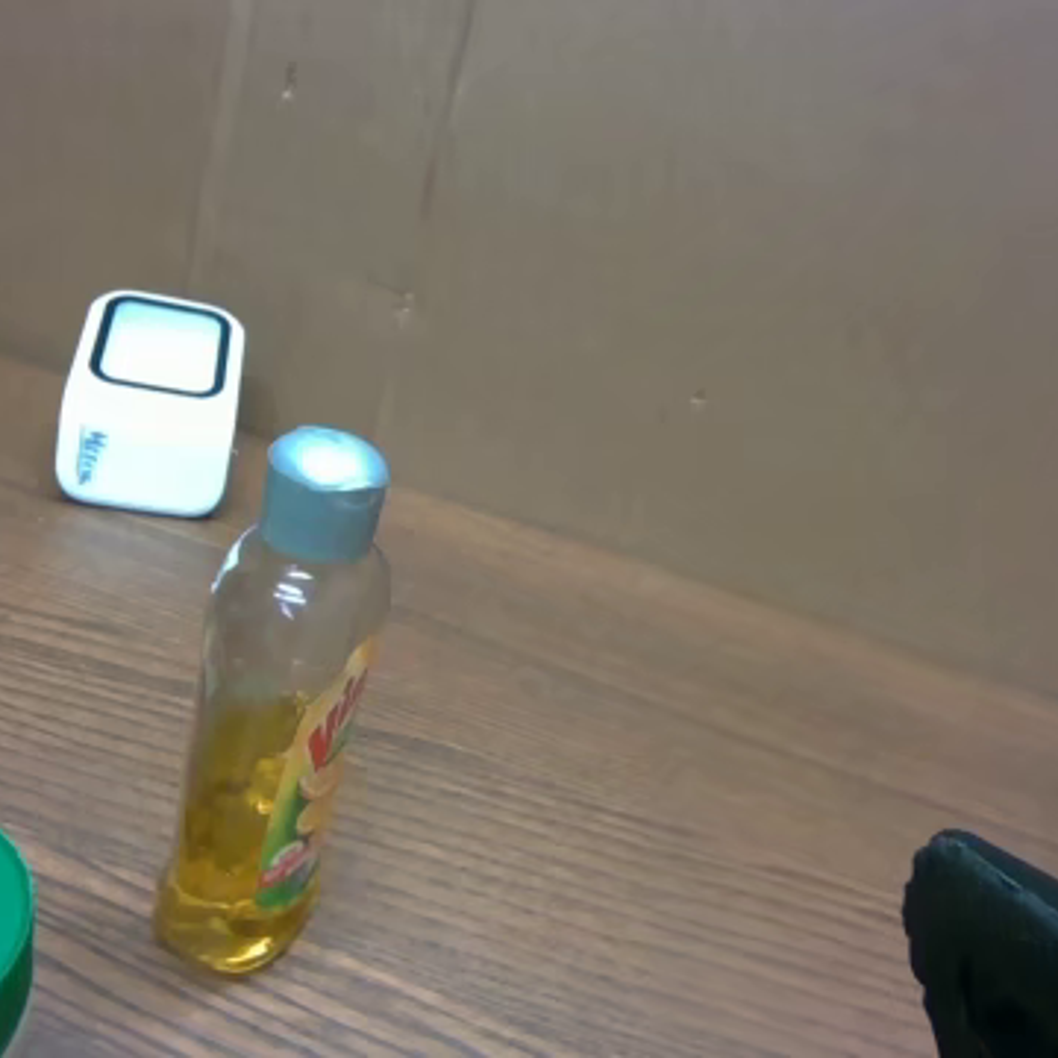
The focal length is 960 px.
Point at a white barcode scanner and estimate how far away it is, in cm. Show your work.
Position in the image: (151, 395)
Edge pixels: (66, 391), (232, 414)
Span in the image = √((232 − 66)² + (414 − 391)²) = 168 px
Actual span ≈ 8.6 cm
Distance = focal length × actual span / span in the image = 960 × 8.6 / 168 = 49.1 cm
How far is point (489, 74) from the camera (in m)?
0.550
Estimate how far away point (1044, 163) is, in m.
0.506
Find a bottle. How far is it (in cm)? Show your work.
Position in the image: (301, 586)
Edge pixels: (202, 681), (347, 717)
Span in the image = √((347 − 202)² + (717 − 681)²) = 149 px
Actual span ≈ 3.9 cm
Distance = focal length × actual span / span in the image = 960 × 3.9 / 149 = 25.1 cm
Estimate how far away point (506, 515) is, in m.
0.647
